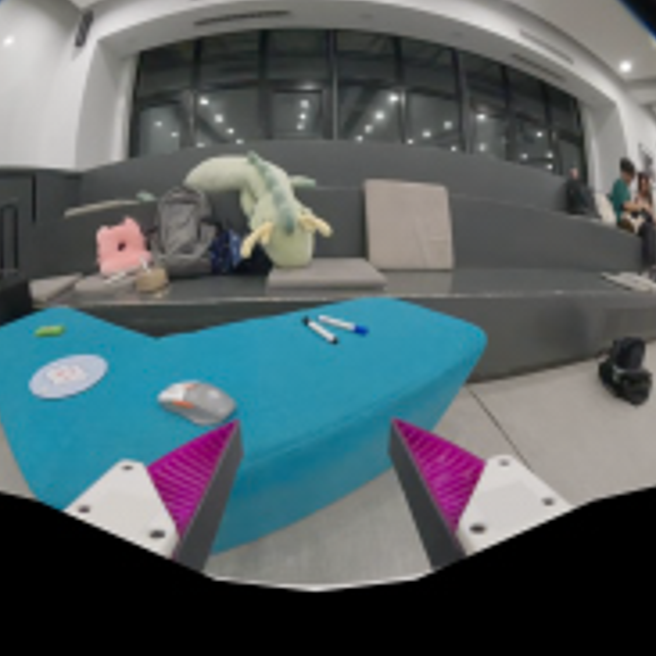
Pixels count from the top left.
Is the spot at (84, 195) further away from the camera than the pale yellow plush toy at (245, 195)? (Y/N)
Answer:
Y
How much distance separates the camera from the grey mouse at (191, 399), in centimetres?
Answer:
The camera is 41.4 centimetres from the grey mouse at (191, 399).
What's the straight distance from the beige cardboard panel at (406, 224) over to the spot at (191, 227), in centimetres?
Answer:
Roughly 106.4 centimetres in a straight line.
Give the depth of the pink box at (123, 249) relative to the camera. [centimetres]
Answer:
Somewhere near 137.7 centimetres.
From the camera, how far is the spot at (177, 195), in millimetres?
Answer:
Its depth is about 1301 millimetres.
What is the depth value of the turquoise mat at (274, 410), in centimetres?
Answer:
The depth is 45.9 centimetres.
